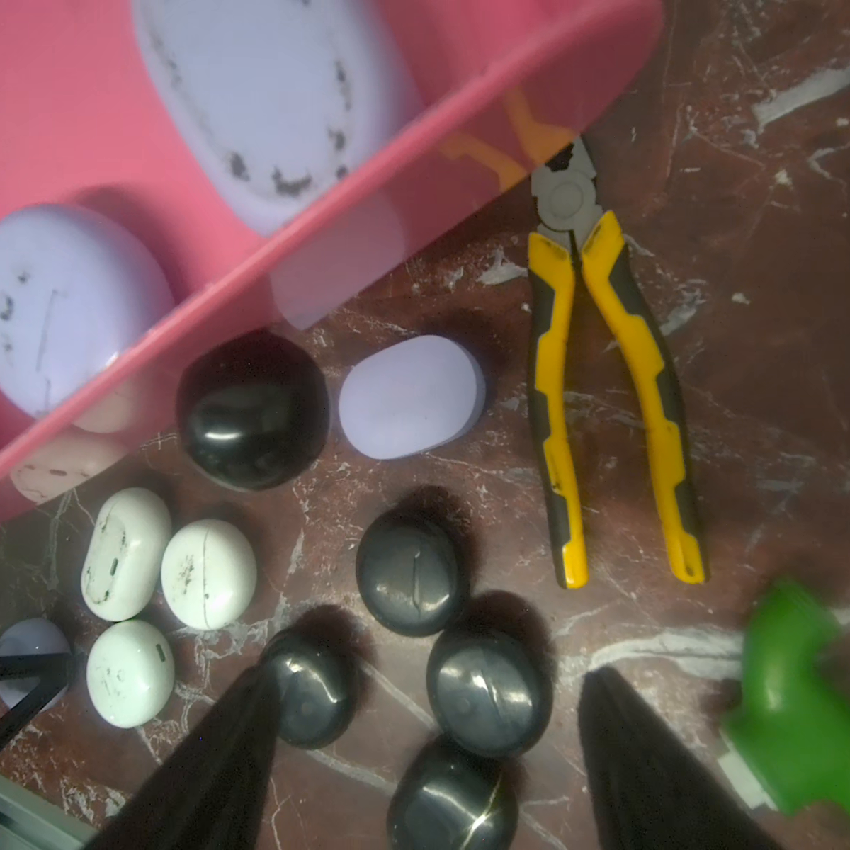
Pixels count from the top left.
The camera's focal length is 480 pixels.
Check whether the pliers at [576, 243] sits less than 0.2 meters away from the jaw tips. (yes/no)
Yes.
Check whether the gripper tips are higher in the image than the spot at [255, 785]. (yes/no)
Yes.
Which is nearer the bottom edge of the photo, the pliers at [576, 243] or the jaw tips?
The jaw tips.
